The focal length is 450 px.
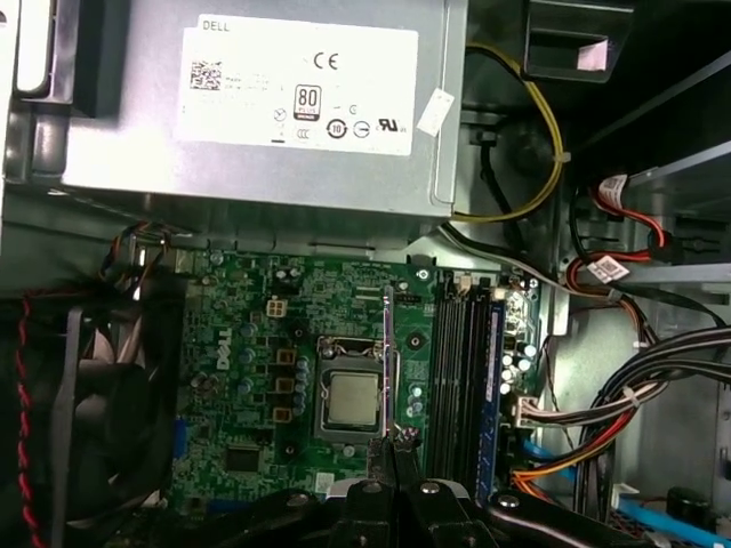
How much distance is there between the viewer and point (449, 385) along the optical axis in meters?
0.287

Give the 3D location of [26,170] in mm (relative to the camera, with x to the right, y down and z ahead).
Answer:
(-107, -35, 142)

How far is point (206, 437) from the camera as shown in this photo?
28.6 cm

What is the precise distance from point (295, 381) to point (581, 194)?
8.56 inches

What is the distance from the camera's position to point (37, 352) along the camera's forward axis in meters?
0.144

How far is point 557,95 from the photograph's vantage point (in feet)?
0.885

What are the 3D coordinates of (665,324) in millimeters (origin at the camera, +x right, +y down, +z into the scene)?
(170, 25, 253)

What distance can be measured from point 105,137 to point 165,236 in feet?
0.316

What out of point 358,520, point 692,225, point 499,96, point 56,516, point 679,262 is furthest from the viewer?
point 692,225

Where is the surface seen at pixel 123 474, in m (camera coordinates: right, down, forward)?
(-0.105, 0.085, 0.196)

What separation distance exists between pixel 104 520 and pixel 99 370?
62 millimetres

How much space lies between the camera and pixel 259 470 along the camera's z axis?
0.287 metres

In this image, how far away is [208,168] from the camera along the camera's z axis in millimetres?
148

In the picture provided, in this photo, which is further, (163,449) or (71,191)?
(163,449)

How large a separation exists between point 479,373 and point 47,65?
258mm

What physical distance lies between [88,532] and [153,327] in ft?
0.292

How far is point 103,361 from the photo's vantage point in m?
0.176

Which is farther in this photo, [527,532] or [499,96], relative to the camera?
[499,96]

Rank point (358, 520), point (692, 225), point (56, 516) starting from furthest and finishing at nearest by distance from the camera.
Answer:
point (692, 225) > point (56, 516) > point (358, 520)

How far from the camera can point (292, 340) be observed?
0.951 ft

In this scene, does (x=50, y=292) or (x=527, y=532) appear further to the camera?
(x=50, y=292)

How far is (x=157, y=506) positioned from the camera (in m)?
0.277

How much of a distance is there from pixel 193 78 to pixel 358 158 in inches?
2.37
